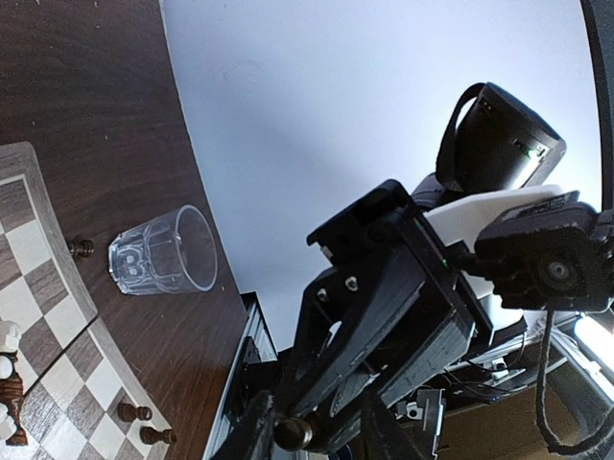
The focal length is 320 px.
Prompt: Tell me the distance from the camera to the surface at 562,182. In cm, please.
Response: 61.7

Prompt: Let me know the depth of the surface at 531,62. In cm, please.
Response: 53.3

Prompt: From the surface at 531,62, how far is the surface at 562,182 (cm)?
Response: 29.2

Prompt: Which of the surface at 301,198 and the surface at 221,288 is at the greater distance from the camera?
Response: surface at 301,198

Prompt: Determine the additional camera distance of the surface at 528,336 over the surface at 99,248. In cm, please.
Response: 46.6

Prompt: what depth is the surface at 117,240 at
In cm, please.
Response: 28.6

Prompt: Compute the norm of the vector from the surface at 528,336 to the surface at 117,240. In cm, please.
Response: 93.7

